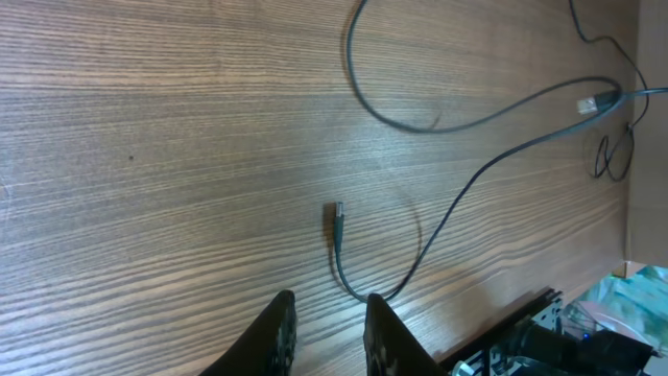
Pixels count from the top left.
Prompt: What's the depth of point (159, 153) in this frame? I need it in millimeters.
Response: 244

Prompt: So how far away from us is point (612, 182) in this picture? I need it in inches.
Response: 29.2

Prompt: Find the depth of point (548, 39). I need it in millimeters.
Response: 538

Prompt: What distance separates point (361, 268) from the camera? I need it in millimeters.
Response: 360

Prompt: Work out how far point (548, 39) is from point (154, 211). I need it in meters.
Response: 0.613

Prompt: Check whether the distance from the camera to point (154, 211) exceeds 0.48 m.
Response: nope

